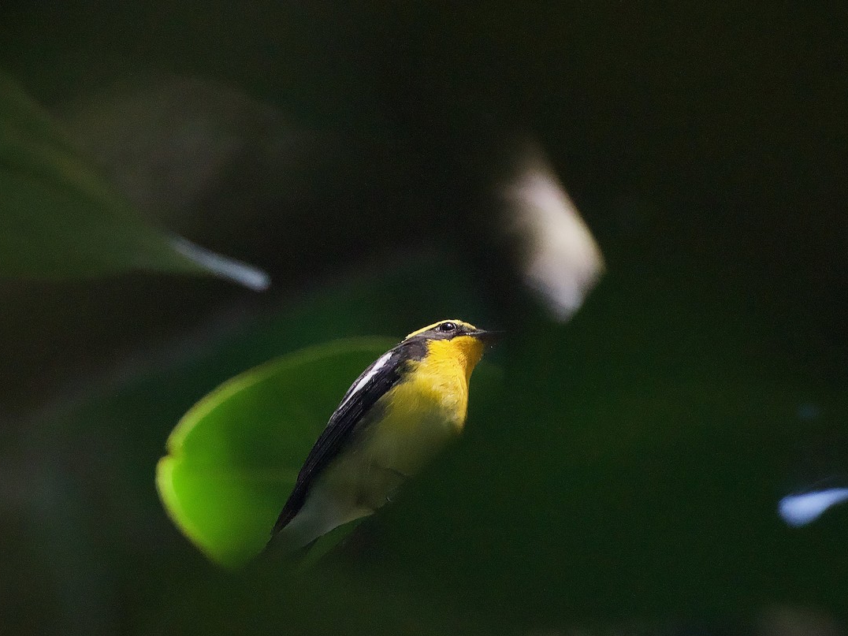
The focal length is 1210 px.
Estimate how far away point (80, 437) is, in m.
0.567
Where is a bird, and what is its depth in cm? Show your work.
Pixel: (384, 431)
Opposite edges: (276, 554), (474, 327)
Span in the image = sqrt((474 - 276)^2 + (554 - 327)^2) = 301 px
Physical span ≈ 10.9 cm
Distance = focal length * physical span / span in the image = 1210 * 10.9 / 301 = 43.8 cm
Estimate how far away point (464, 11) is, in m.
0.375
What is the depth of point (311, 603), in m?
0.205
